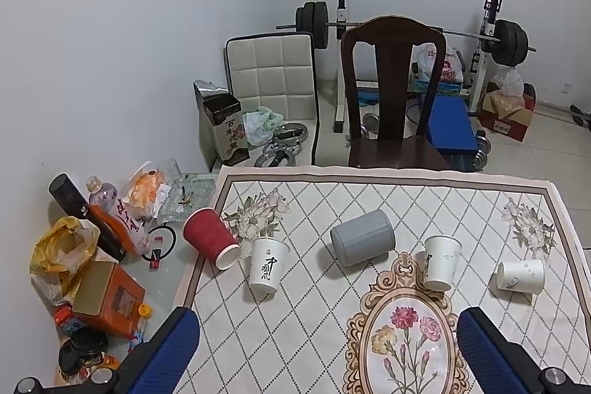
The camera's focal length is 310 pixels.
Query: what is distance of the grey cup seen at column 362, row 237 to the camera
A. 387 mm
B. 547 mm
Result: B
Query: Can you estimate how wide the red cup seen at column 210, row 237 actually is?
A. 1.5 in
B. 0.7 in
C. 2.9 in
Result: C
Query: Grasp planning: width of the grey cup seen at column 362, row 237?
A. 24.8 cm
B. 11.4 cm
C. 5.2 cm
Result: B
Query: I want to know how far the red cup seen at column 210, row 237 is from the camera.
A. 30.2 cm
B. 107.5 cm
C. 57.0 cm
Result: C
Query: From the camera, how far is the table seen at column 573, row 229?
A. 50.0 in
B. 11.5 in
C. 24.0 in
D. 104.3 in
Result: C
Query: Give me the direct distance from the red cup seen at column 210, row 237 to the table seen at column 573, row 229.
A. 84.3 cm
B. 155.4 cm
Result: A
